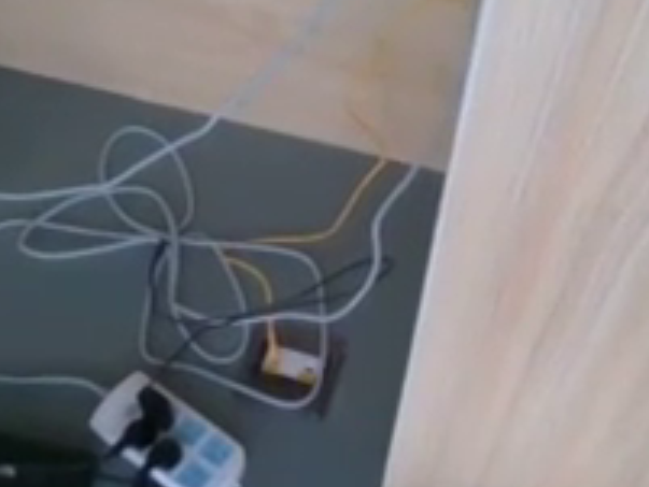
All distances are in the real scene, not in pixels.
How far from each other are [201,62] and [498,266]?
67.2cm

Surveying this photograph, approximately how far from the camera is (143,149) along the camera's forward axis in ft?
4.331

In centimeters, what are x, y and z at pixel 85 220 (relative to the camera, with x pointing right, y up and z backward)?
(-27.6, 2.4, -126.6)

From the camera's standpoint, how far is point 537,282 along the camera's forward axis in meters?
0.700

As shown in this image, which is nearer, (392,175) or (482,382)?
(482,382)

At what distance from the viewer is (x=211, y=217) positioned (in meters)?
1.271

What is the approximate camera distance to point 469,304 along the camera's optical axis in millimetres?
742

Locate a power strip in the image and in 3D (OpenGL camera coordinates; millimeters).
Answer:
(169, 446), at (-158, -211, -1106)

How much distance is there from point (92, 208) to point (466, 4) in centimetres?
48.5

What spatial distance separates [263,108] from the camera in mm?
1311

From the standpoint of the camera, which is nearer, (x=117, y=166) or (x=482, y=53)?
(x=482, y=53)

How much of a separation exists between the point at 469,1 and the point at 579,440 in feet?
1.546

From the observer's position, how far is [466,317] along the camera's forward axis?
0.757 metres

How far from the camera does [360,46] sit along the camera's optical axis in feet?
3.908

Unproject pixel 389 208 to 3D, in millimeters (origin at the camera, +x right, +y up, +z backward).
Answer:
(77, 39, -1282)

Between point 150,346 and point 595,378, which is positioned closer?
point 595,378

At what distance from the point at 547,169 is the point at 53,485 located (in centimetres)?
67.5

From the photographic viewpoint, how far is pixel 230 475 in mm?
1098
